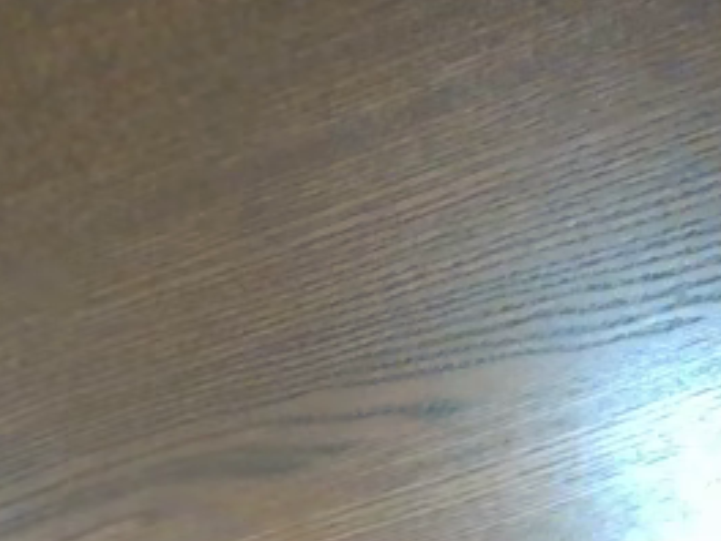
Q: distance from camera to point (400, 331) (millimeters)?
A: 263 mm
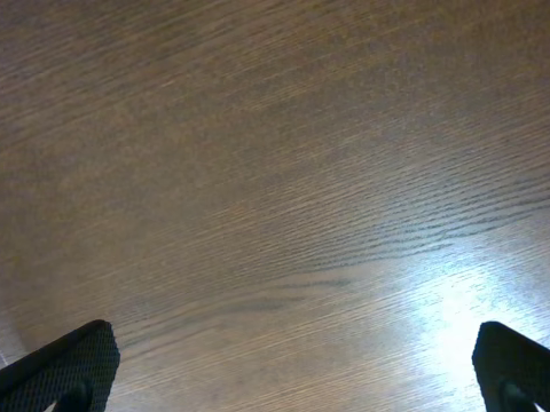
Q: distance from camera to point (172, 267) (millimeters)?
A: 267 mm
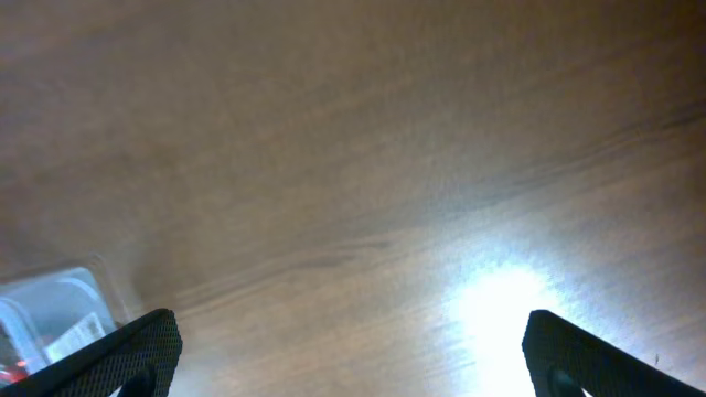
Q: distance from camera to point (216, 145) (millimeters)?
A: 326 mm
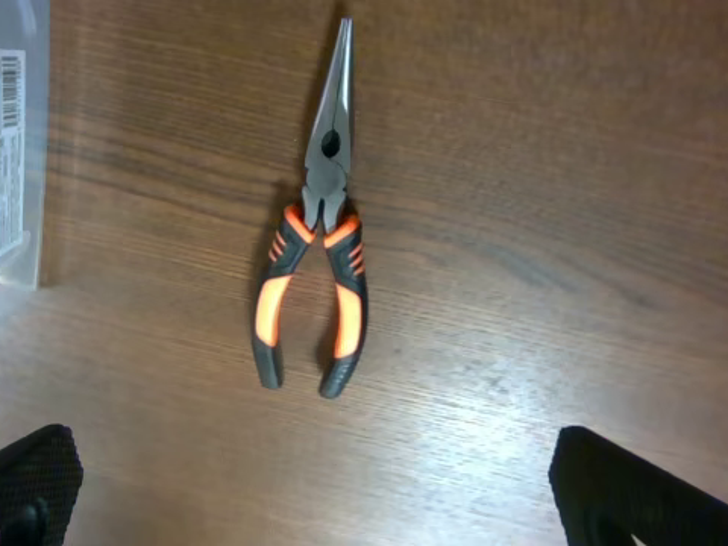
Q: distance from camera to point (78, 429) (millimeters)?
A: 274 mm
